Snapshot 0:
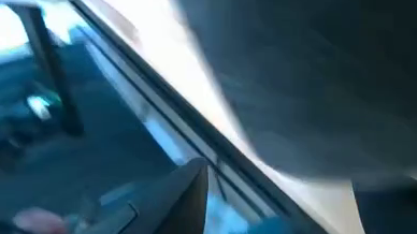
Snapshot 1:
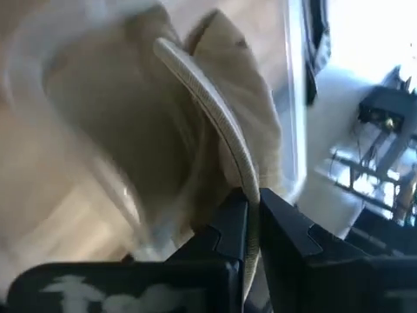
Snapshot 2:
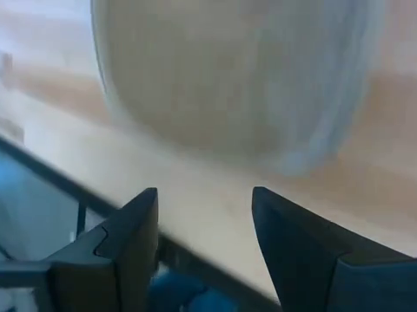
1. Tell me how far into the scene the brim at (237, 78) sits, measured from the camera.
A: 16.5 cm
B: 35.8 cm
A
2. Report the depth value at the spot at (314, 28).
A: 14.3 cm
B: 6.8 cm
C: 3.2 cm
A
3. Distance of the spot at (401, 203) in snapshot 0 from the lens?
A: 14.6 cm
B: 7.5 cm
B
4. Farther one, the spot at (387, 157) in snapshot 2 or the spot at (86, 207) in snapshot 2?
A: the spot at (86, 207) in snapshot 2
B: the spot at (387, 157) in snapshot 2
A
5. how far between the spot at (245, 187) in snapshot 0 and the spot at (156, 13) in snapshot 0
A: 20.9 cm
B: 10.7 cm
B
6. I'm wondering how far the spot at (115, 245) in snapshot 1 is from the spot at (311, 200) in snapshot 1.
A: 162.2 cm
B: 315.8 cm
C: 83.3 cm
B
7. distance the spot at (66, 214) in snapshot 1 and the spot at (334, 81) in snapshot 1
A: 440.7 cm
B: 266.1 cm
B
